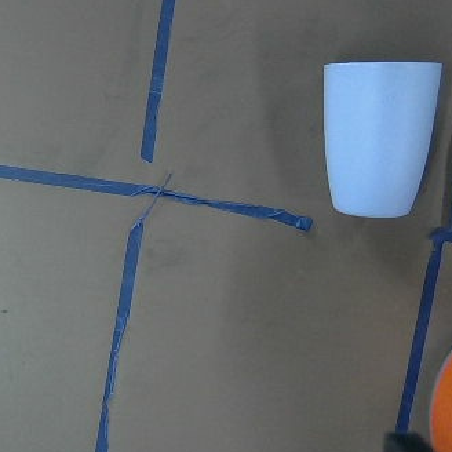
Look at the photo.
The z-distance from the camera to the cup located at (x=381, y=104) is 429 millimetres.
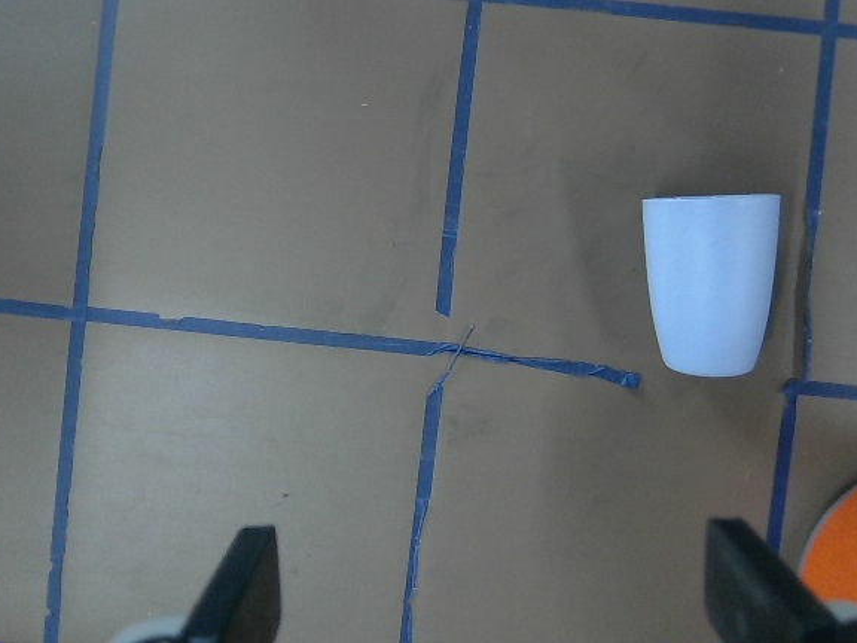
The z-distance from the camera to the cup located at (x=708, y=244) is 394 millimetres.
